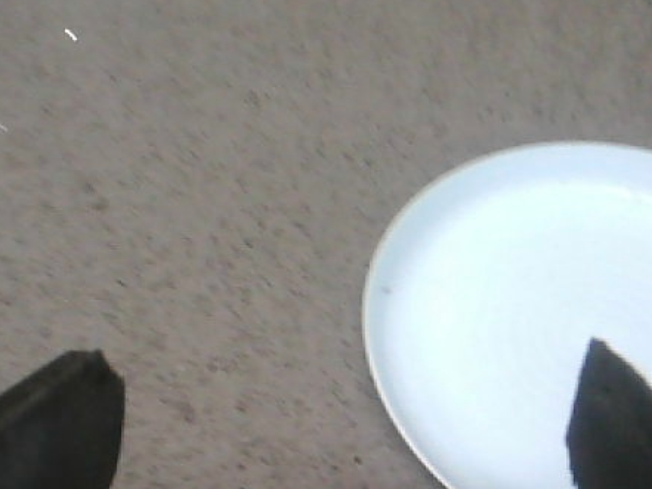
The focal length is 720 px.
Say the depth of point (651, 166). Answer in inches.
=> 12.5 in
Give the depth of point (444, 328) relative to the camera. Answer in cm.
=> 29.0 cm
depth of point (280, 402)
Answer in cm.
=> 27.3 cm
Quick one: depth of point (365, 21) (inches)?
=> 16.7 in
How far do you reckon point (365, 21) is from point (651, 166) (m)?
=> 0.187 m
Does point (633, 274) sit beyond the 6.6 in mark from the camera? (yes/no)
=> yes
